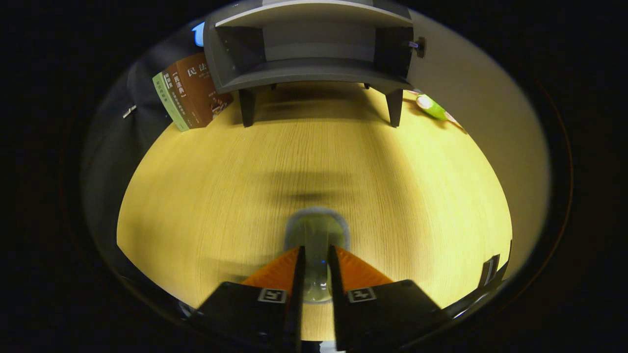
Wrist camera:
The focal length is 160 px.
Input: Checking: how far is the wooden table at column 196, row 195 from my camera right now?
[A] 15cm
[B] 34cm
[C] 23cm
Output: [C]
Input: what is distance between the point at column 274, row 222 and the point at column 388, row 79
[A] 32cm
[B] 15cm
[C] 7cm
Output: [A]
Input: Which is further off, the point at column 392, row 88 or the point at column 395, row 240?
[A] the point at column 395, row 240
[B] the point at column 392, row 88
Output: [B]
